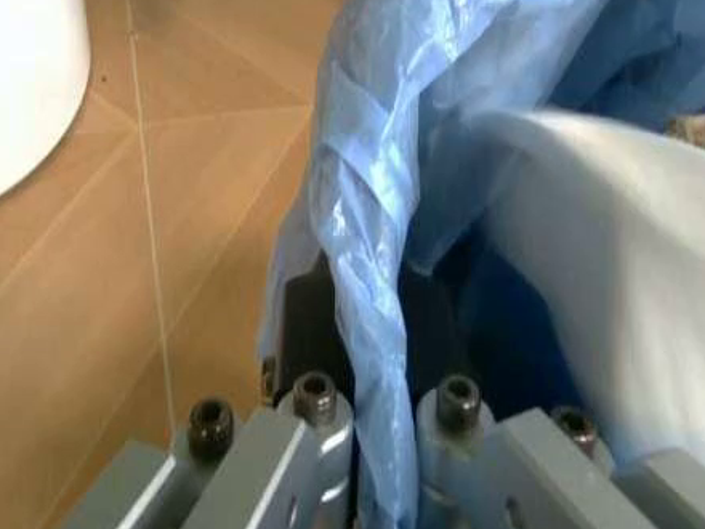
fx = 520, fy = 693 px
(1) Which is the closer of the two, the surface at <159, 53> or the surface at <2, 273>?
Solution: the surface at <2, 273>
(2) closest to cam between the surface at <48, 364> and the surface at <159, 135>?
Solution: the surface at <48, 364>
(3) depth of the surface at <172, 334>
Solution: 17.6 inches
